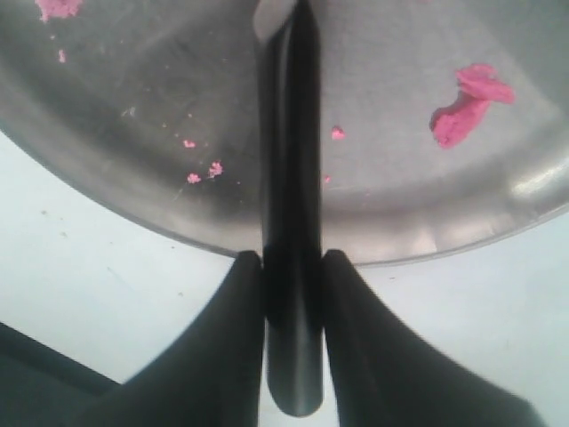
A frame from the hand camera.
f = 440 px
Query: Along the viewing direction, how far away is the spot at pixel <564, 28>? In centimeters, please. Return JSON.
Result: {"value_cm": 13.3}
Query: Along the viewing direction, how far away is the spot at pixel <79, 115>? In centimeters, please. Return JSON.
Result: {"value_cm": 14.9}
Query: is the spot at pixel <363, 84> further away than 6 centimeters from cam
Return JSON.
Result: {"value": true}
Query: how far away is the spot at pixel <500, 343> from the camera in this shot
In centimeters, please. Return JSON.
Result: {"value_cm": 21.0}
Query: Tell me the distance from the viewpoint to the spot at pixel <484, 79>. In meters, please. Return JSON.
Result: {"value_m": 0.145}
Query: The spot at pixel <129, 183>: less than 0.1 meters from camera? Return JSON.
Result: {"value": false}
